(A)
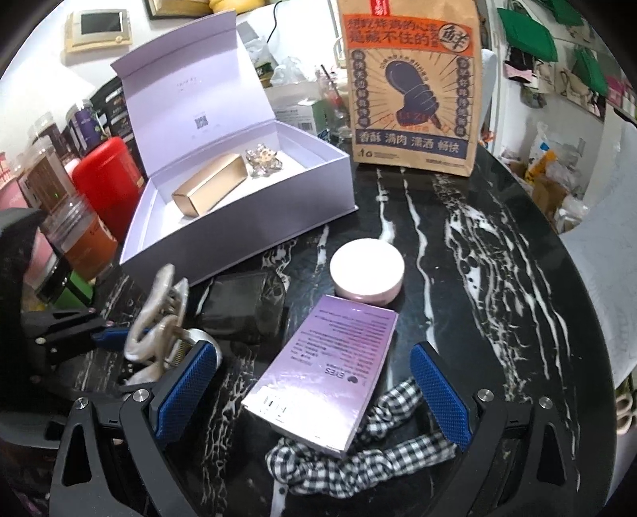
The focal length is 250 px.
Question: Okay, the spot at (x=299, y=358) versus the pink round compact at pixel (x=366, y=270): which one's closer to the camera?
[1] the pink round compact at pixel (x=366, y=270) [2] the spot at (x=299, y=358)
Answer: 2

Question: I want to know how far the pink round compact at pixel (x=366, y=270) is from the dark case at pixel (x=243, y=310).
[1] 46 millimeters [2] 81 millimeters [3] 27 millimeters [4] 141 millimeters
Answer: 2

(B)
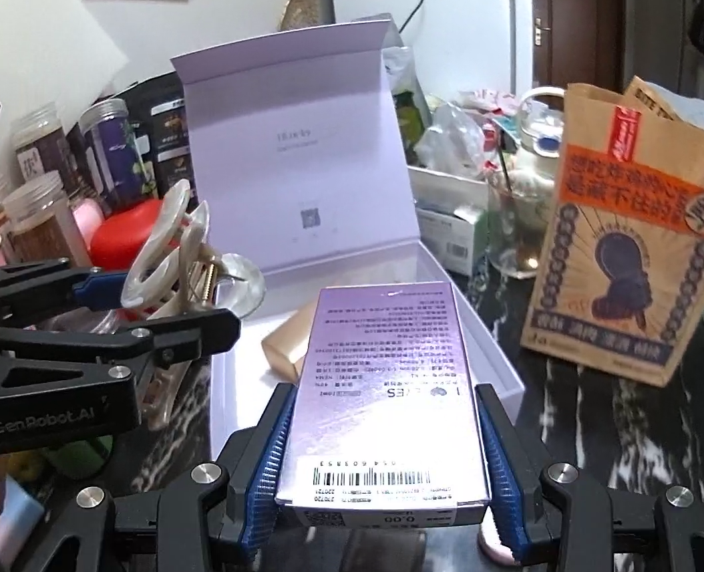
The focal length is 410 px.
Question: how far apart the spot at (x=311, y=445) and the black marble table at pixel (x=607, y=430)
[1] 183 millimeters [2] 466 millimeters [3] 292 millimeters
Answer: 3

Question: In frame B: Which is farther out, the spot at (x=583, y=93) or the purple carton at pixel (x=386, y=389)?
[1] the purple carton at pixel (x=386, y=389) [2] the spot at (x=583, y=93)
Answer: 2

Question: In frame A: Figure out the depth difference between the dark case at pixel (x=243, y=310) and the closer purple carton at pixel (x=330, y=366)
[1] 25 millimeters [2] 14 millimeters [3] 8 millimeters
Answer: 1

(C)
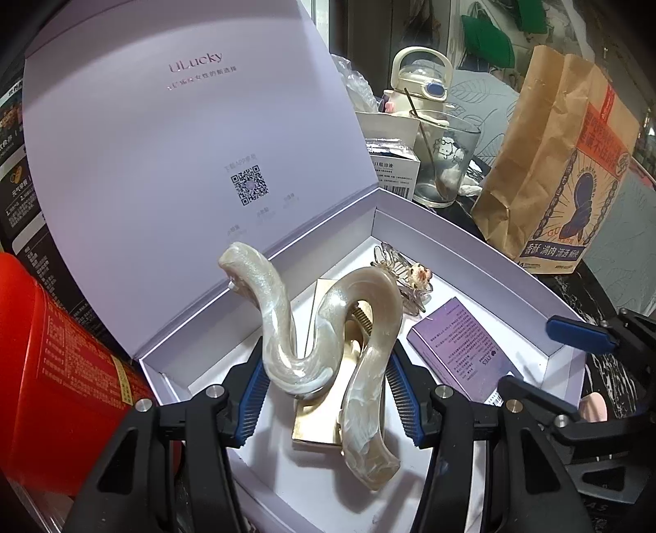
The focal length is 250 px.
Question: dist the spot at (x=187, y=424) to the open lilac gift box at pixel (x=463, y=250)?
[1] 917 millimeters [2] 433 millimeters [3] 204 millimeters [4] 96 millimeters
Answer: 3

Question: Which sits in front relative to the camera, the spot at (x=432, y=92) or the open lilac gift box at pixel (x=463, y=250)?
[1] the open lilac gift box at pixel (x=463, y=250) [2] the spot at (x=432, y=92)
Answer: 1

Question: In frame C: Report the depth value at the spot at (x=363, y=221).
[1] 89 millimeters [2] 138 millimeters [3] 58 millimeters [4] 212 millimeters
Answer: 4

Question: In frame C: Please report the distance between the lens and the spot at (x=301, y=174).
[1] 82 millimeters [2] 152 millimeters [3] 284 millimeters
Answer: 2

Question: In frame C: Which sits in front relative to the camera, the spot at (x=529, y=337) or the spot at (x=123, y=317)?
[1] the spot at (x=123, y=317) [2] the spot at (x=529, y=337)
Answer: 1

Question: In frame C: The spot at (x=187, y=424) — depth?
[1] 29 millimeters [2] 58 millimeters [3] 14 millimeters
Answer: 2

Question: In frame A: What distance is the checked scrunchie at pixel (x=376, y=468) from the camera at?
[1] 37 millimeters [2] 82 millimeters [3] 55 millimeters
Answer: 2

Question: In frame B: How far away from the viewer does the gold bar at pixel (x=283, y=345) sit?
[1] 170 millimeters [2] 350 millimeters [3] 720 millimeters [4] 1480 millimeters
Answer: 2

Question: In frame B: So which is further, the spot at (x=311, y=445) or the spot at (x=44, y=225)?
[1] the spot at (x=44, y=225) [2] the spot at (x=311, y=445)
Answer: 1

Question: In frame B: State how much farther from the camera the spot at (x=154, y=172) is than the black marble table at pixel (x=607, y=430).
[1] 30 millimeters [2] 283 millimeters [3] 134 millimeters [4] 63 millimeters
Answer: 3

